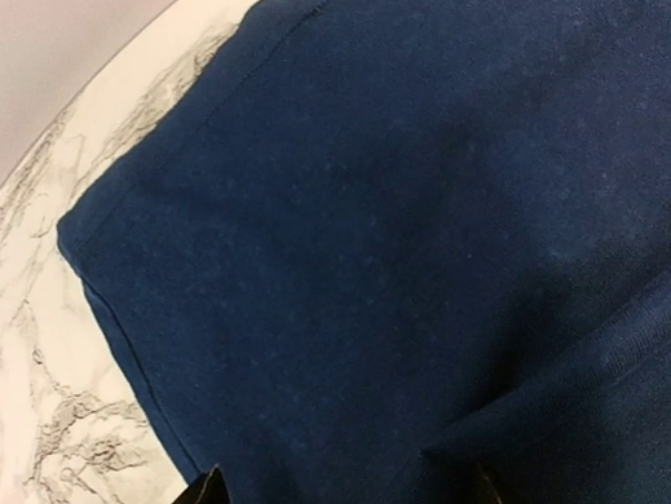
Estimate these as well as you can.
- pixel (95, 449) depth value: 0.157 meters
- dist pixel (577, 290) to pixel (541, 464): 0.041 meters
- pixel (347, 350) camera range: 0.114 meters
- distance from camera to pixel (349, 474): 0.106 meters
- point-to-point distance pixel (95, 449)–pixel (347, 350): 0.130 meters
- closer: pixel (577, 290) or pixel (366, 184): pixel (577, 290)
- pixel (541, 464) distance from lens: 0.082 meters
- pixel (506, 266) distance from lens: 0.101 meters
